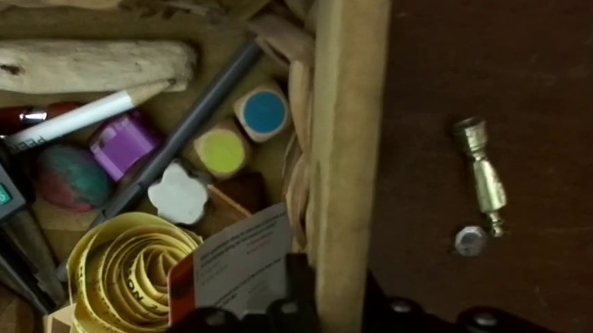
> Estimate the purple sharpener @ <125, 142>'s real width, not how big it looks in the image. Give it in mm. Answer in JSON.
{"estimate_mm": 29}
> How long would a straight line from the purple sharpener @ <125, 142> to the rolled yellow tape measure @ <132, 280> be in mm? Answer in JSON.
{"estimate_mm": 58}
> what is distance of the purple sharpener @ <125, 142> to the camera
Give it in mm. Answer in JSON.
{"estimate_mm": 211}
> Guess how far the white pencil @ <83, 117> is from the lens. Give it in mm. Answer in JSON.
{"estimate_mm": 206}
